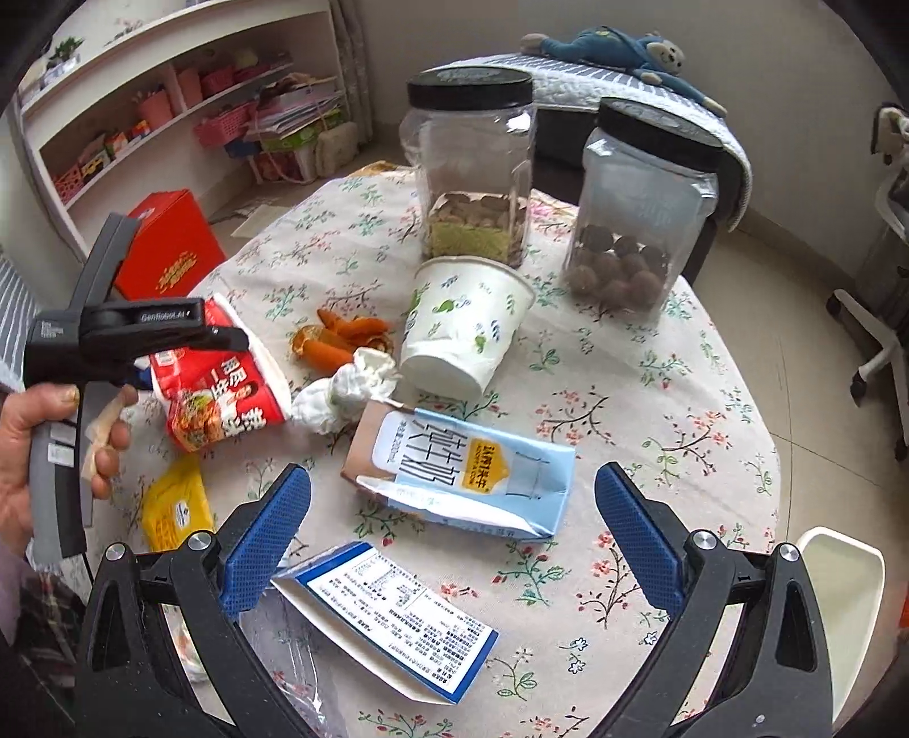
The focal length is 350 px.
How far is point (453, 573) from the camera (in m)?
0.172
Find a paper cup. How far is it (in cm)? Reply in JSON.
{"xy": [468, 306], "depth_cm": 20.5}
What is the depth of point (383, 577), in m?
0.154
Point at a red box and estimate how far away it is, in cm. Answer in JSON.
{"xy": [175, 250], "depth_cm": 54.7}
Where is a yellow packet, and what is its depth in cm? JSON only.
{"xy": [175, 506], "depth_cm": 17.0}
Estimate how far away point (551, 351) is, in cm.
24.5
